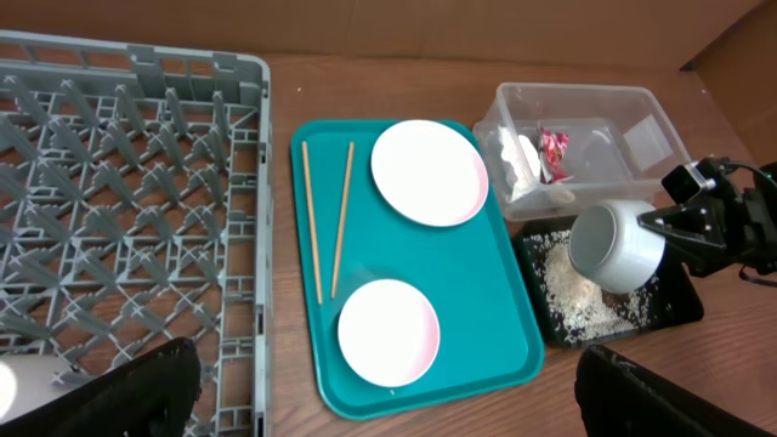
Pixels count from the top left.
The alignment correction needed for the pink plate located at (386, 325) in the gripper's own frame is 0.3 cm to the left and 25.3 cm down.
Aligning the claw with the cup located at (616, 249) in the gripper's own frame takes 25.1 cm to the right and 14.9 cm down.
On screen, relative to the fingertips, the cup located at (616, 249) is higher.
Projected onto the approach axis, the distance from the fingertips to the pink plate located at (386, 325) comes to 30.0 cm.
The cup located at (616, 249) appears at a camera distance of 43.4 cm.
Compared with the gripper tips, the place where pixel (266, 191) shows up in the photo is higher.
